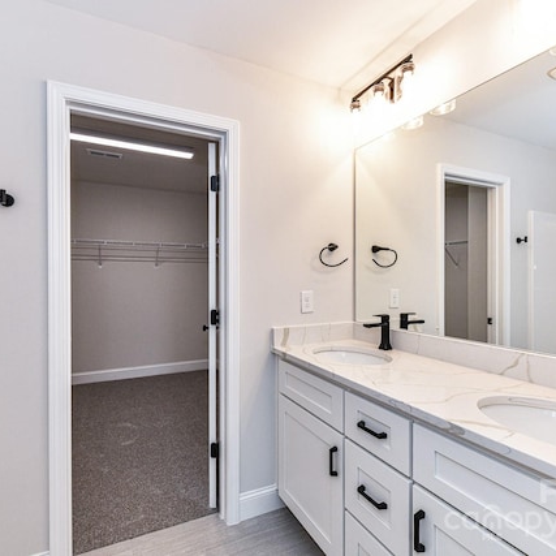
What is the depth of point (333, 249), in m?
2.041
